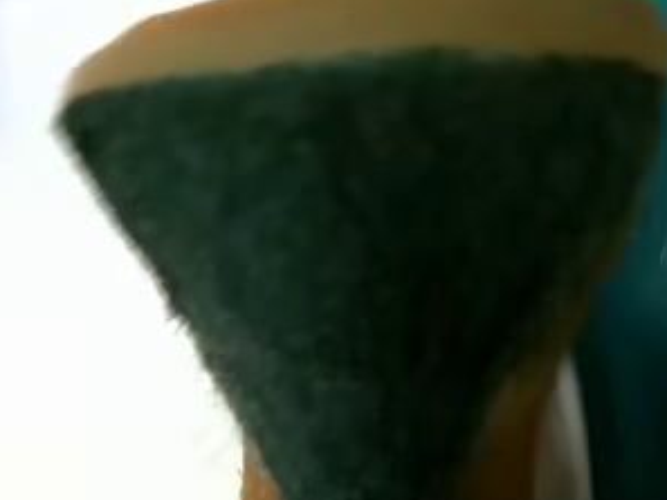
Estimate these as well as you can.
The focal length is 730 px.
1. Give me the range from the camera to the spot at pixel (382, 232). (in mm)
74 mm
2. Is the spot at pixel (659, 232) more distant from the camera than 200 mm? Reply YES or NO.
NO
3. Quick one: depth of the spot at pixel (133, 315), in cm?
12.3 cm
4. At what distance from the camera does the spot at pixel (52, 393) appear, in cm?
12.7 cm
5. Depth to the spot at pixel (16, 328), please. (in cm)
12.9 cm
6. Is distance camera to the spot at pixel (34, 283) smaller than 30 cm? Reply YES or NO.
YES
